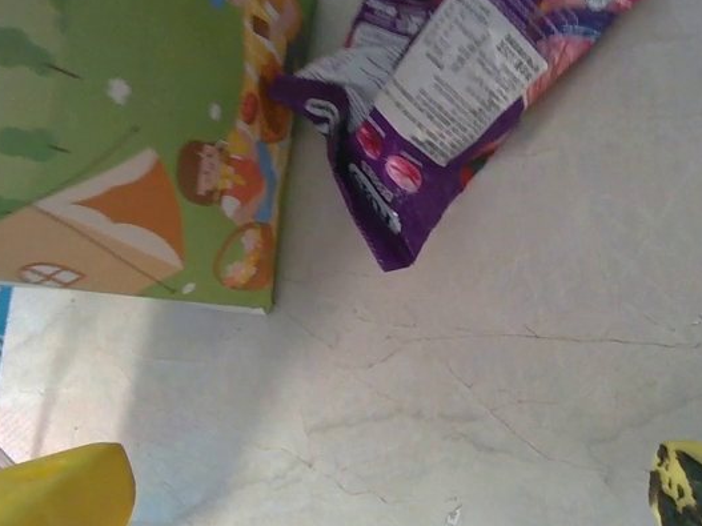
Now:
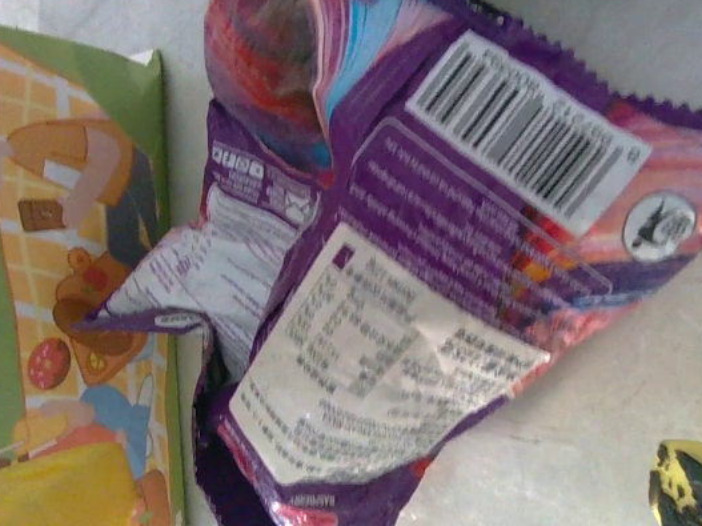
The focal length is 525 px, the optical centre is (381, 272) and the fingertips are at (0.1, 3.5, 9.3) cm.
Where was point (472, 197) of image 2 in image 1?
out of view
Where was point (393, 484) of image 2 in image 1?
[450, 177]
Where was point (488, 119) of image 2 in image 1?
out of view
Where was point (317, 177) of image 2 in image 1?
out of view
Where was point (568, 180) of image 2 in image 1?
out of view
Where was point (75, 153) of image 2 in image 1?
[278, 4]
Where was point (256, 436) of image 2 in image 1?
[390, 111]
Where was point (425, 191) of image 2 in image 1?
out of view
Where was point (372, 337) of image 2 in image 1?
[466, 34]
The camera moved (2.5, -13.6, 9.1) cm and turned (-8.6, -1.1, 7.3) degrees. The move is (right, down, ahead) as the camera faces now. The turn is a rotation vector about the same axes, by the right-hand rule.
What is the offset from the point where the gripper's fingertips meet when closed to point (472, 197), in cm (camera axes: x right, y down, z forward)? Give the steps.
Match in image 1: out of view, so can't triangulate
Depth ≈ 8.3 cm
Right of the camera = (x - centre x) × depth / focal length = (472 - 381) × 8.3 / 525 = 1.4 cm
Down from the camera = (y - centre y) × depth / focal length = (197 - 272) × 8.3 / 525 = -1.2 cm
Offset = (right, down, depth) - fingertips = (1.4, -1.2, 8.3) - (0.1, 3.5, 9.3) = (1.3, -4.7, -1.0) cm
Would the fingertips close on that exact spot? no
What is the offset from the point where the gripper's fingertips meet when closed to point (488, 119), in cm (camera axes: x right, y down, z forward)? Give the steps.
Match in image 1: out of view, so can't triangulate
Depth ≈ 8.2 cm
Right of the camera = (x - centre x) × depth / focal length = (488 - 381) × 8.2 / 525 = 1.7 cm
Down from the camera = (y - centre y) × depth / focal length = (119 - 272) × 8.2 / 525 = -2.4 cm
Offset = (right, down, depth) - fingertips = (1.7, -2.4, 8.2) - (0.1, 3.5, 9.3) = (1.6, -5.9, -1.1) cm
Would the fingertips close on that exact spot? no
